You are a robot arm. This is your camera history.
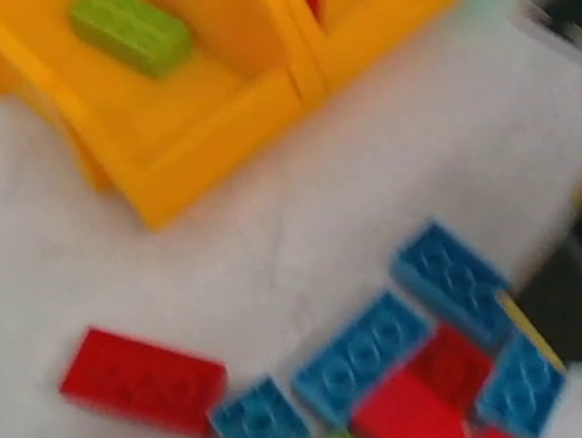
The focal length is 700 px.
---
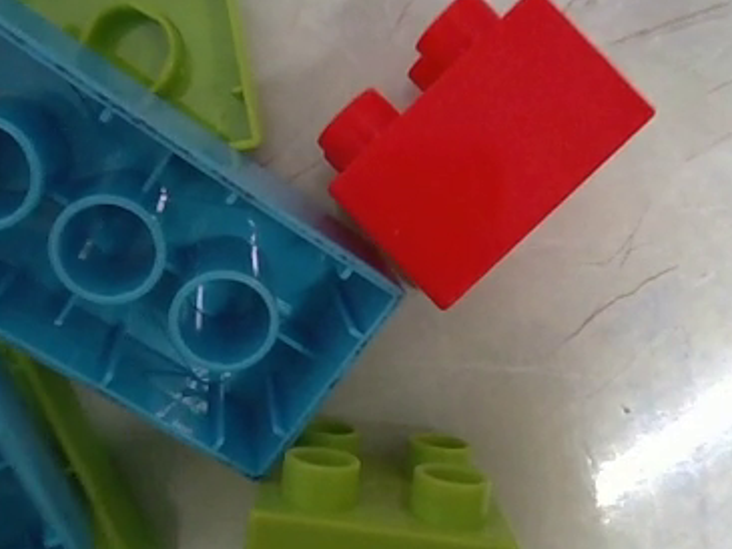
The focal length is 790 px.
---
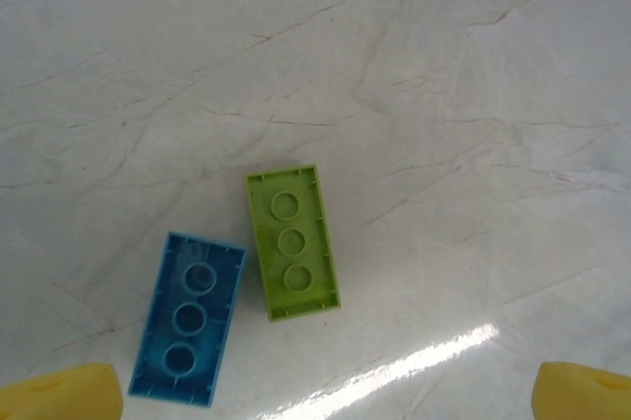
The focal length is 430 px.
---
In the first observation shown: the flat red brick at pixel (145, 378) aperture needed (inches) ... 1.2
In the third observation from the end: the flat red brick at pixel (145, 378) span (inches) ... 2.5
